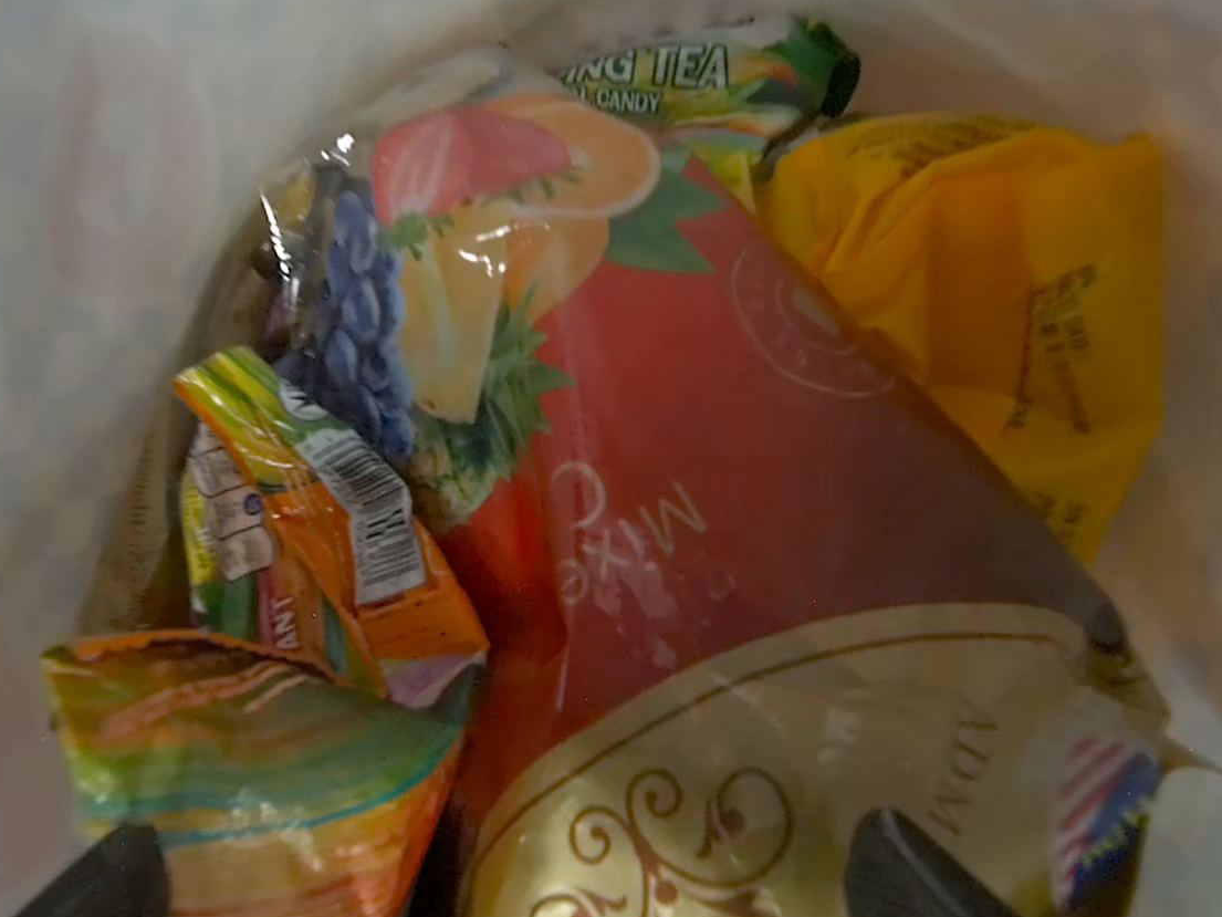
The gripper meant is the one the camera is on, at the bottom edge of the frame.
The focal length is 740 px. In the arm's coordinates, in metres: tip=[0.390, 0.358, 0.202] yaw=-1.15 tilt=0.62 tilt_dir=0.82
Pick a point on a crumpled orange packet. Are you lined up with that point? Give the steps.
Crumpled orange packet: at (252, 788)
Spot straight below the gripper: (540, 816)
Error right in the image ≈ -0.037 m
Error up in the image ≈ 0.006 m
Image right, in the arm's axes = (cos(yaw), sin(yaw)) = (cos(-1.15), sin(-1.15)) = (0.408, -0.913)
Image up, in the arm's axes = (-sin(yaw), cos(yaw)) = (0.913, 0.408)
Move = error right * image right + error up * image up = -0.037 * (0.408, -0.913) + 0.006 * (0.913, 0.408) = (-0.010, 0.036) m
New position = tip + move = (0.390, 0.358) + (-0.010, 0.036) = (0.380, 0.394) m
Distance to move = sqrt((-0.010)^2 + 0.036^2) = 0.037 m
Lined up (within 0.02 m)? 0.037 >= 0.02, so no
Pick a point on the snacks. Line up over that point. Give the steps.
Snacks: at (619, 548)
Spot straight below the gripper: (540, 816)
Error right in the image ≈ 0.011 m
Error up in the image ≈ 0.037 m
Image right, in the arm's axes = (cos(yaw), sin(yaw)) = (cos(-1.15), sin(-1.15)) = (0.408, -0.913)
Image up, in the arm's axes = (-sin(yaw), cos(yaw)) = (0.913, 0.408)
Move = error right * image right + error up * image up = 0.011 * (0.408, -0.913) + 0.037 * (0.913, 0.408) = (0.038, 0.005) m
New position = tip + move = (0.390, 0.358) + (0.038, 0.005) = (0.428, 0.363) m
Distance to move = sqrt(0.038^2 + 0.005^2) = 0.038 m
Lined up before the move (within 0.02 m)? 0.038 >= 0.02, so no
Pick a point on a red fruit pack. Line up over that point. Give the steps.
Red fruit pack: at (712, 445)
Spot straight below the gripper: (540, 816)
Error right in the image ≈ 0.026 m
Error up in the image ≈ 0.052 m
Image right, in the arm's axes = (cos(yaw), sin(yaw)) = (cos(-1.15), sin(-1.15)) = (0.408, -0.913)
Image up, in the arm's axes = (-sin(yaw), cos(yaw)) = (0.913, 0.408)
Move = error right * image right + error up * image up = 0.026 * (0.408, -0.913) + 0.052 * (0.913, 0.408) = (0.058, -0.003) m
New position = tip + move = (0.390, 0.358) + (0.058, -0.003) = (0.448, 0.355) m
Distance to move = sqrt(0.058^2 + (-0.003)^2) = 0.058 m
Lined up before the move (within 0.02 m)? 0.058 >= 0.02, so no
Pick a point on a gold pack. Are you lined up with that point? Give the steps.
Gold pack: at (678, 895)
Spot straight below the gripper: (540, 816)
Error right in the image ≈ 0.020 m
Error up in the image ≈ -0.008 m
Image right, in the arm's axes = (cos(yaw), sin(yaw)) = (cos(-1.15), sin(-1.15)) = (0.408, -0.913)
Image up, in the arm's axes = (-sin(yaw), cos(yaw)) = (0.913, 0.408)
Move = error right * image right + error up * image up = 0.020 * (0.408, -0.913) + (-0.008) * (0.913, 0.408) = (0.001, -0.022) m
New position = tip + move = (0.390, 0.358) + (0.001, -0.022) = (0.391, 0.336) m
Distance to move = sqrt(0.001^2 + (-0.022)^2) = 0.022 m
Lined up (within 0.02 m)? 0.022 >= 0.02, so no
